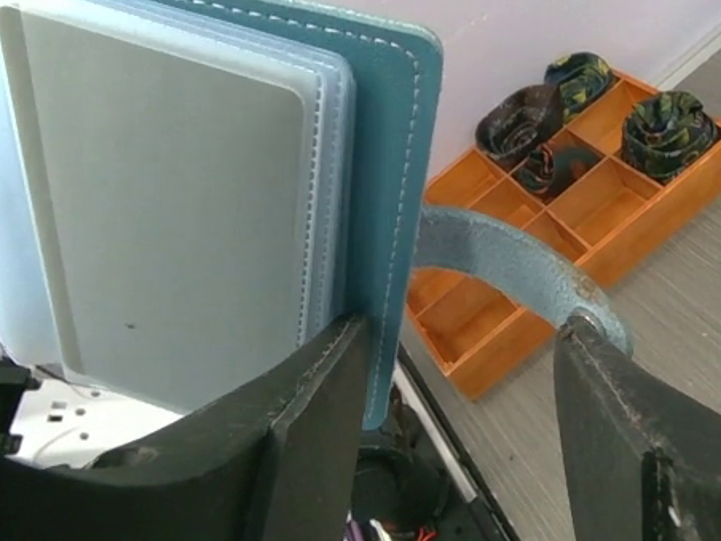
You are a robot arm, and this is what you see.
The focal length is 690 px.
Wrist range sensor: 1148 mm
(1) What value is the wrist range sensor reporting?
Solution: 1148 mm
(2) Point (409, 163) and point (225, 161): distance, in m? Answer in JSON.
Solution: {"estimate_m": 0.03}
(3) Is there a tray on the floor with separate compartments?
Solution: Yes, there is a tray divided into compartments on the floor.
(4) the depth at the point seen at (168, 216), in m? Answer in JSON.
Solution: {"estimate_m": 0.14}
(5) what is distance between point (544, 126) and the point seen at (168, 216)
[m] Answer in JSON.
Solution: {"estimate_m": 0.62}
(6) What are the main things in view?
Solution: A teal holder with clear sleeves, a wooden divided tray, rolled dark fabric items, a metal hook-shaped piece and dark gripper fingers
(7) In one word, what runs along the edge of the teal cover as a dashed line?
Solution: Stitching
